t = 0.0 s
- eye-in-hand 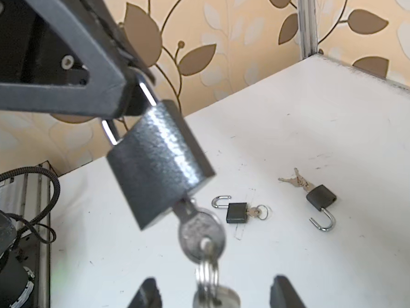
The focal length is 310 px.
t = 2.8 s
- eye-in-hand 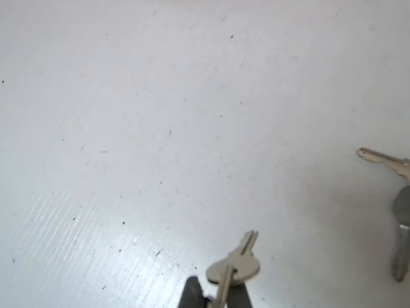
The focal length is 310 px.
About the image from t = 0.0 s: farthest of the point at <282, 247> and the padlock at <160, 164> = the point at <282, 247>
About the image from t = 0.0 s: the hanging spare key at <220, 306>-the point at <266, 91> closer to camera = the hanging spare key at <220, 306>
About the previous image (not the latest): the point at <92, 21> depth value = 4.3 in
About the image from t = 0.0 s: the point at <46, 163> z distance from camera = 28.4 in
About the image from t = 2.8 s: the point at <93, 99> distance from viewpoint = 8.7 in
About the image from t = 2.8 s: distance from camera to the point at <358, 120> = 6.4 in
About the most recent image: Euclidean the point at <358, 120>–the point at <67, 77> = 8.0 in
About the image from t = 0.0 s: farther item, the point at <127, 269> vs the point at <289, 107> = the point at <289, 107>
